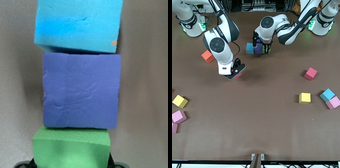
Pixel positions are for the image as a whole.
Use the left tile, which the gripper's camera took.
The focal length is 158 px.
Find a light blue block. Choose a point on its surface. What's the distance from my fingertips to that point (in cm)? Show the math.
Where the fingertips would meet: pixel (74, 158), depth ≈ 16.4 cm
Light blue block: pixel (78, 24), depth ≈ 11.4 cm
Forward = object depth - fingertip depth = 11.4 - 16.4 = -5.0 cm
Right of the fingertips ≈ 0.6 cm
Down from the fingertips ≈ -11.7 cm
Straight-line distance = √(forward² + right² + down²) = √((-5.0)² + 0.6² + (-11.7)²) = 12.7 cm
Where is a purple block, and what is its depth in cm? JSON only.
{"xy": [81, 91], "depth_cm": 12.2}
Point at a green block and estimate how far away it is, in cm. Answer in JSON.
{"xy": [71, 164], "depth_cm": 12.1}
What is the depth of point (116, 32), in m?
0.12
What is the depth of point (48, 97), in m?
0.12
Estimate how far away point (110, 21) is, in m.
0.12
